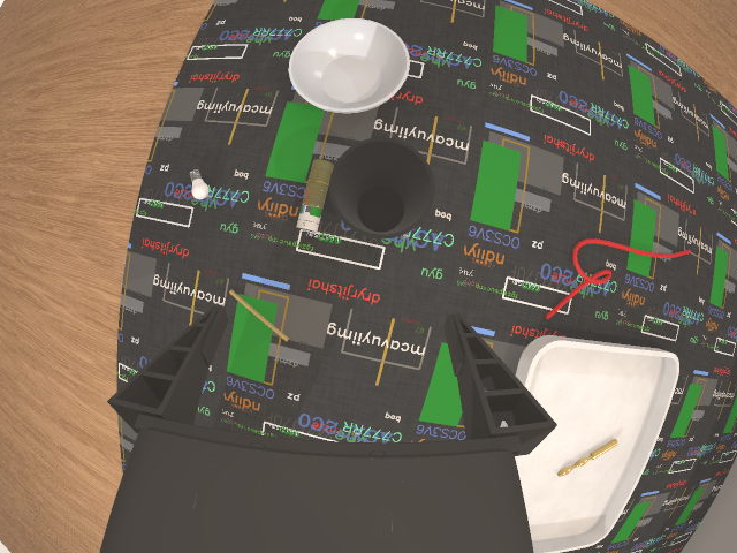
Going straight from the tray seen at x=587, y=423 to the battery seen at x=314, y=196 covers 42 centimeters.
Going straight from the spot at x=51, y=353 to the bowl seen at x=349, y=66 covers 171 centimeters.
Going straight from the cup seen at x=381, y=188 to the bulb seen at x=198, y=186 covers 19 centimeters.
